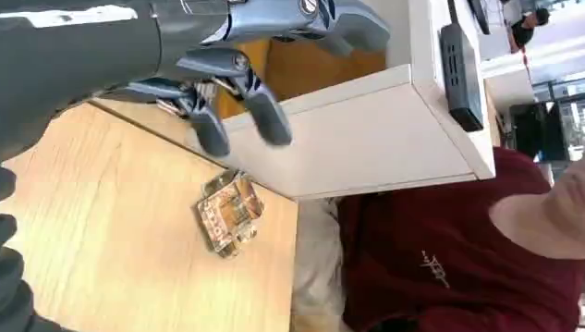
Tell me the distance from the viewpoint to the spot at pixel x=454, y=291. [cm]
65.1 cm
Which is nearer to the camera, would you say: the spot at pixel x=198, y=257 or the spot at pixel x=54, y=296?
the spot at pixel x=54, y=296
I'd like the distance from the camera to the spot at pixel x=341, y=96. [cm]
34.2 cm
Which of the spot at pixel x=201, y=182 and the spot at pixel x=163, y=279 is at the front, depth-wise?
the spot at pixel x=163, y=279
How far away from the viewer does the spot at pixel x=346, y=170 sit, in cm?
46.4 cm
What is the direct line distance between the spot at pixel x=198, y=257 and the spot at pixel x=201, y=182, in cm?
8.1 cm
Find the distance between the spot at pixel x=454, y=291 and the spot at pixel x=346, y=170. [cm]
34.0 cm
